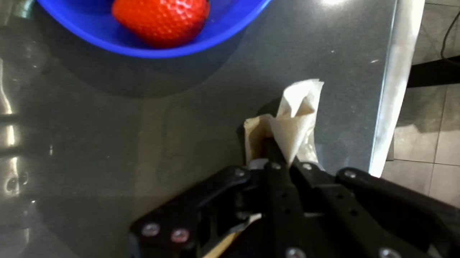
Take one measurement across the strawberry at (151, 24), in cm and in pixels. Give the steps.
Physical size ≈ 4.1 cm
Edge pixels: (121, 24), (204, 24)
Apparent size = 204 − 121 = 83 px
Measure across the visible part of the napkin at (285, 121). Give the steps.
Physical size ≈ 4.2 cm
Edge pixels: (245, 119), (315, 124)
Apparent size = √((315 − 245)² + (124 − 119)²) = 70 px
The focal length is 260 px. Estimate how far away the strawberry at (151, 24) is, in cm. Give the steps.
Distance from the camera = focal length × physical size / apparent size = 260 × 4.1 / 83 = 12.8 cm
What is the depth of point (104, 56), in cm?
17.1
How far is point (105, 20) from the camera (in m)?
0.154
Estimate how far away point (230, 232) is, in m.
0.116
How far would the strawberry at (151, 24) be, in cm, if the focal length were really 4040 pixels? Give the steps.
Distance from the camera = focal length × physical size / apparent size = 4040 × 4.1 / 83 = 199.6 cm
